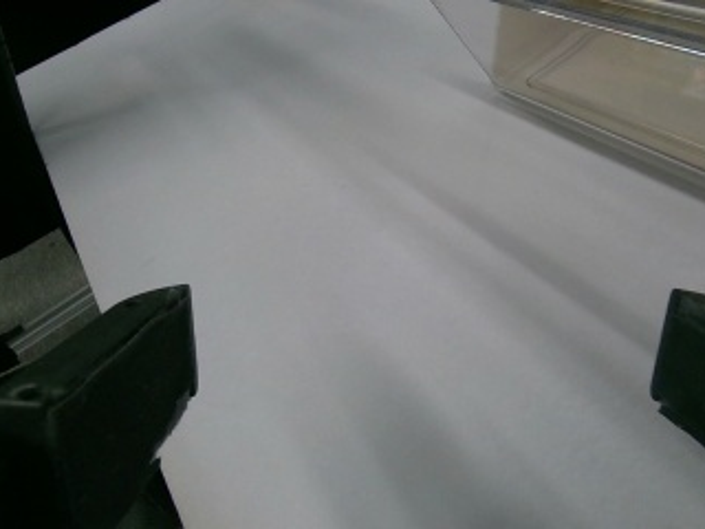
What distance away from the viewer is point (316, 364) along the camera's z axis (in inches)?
7.32

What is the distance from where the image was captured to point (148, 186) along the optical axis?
0.30m

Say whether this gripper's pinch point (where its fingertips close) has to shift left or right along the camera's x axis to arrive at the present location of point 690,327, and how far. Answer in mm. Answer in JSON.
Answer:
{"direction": "right", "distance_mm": 40}

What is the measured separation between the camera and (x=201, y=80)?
1.213 ft

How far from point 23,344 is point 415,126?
4.897 ft

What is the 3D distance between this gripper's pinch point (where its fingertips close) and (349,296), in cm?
9.1

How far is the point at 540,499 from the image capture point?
0.443ft

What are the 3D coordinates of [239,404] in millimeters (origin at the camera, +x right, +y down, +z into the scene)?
(-43, 54, 186)

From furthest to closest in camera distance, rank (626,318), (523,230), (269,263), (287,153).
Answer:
(287,153), (269,263), (523,230), (626,318)

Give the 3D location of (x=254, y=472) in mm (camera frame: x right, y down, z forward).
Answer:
(-34, 72, 167)

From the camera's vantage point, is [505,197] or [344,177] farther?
[344,177]

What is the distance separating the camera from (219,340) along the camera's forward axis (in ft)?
0.68

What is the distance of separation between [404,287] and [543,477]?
0.281ft

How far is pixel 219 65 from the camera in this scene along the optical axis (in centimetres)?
37.9

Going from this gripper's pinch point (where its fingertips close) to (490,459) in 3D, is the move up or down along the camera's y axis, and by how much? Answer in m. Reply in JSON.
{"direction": "down", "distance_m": 0.054}

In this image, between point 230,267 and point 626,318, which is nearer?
point 626,318

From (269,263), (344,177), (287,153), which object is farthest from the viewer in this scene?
(287,153)

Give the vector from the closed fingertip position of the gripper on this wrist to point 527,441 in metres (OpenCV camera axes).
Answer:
(0.040, 0.049, 0.034)

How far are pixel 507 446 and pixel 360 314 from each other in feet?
0.25

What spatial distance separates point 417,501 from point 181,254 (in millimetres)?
169

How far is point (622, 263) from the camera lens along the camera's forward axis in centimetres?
17.3

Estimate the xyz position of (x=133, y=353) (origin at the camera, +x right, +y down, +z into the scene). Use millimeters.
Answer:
(-31, 12, 68)

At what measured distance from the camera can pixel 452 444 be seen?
0.500 ft

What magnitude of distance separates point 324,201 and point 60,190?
0.20 meters

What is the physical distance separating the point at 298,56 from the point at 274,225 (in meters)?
0.17

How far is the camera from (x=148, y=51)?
17.25 inches

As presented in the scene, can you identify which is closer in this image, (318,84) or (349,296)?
(349,296)
